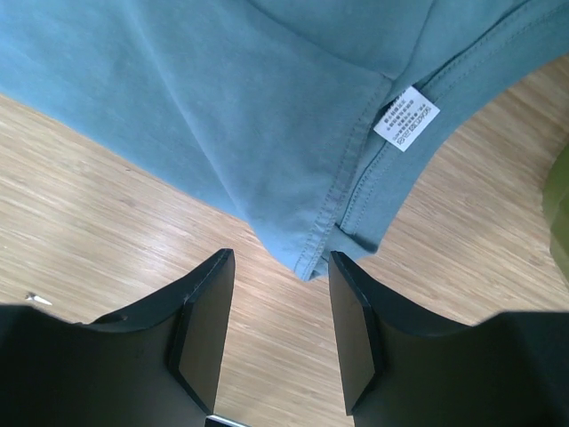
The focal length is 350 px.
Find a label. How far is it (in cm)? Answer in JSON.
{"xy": [412, 111], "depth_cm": 16.2}
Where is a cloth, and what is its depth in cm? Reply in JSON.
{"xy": [250, 102], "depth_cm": 16.6}
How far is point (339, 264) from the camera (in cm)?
12.1
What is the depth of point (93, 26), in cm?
16.2
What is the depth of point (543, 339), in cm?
3.2
